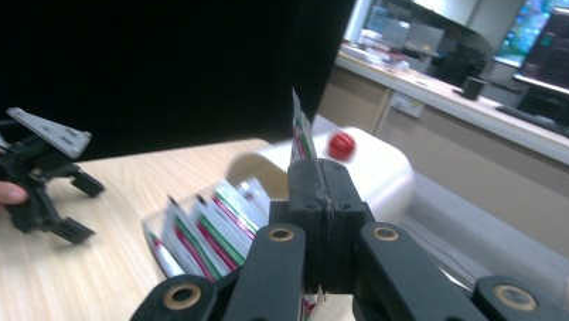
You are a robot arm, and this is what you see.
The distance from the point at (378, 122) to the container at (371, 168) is 57.4 inches.
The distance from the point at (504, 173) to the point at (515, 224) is 9.1 inches.
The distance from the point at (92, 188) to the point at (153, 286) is 7.4 inches.
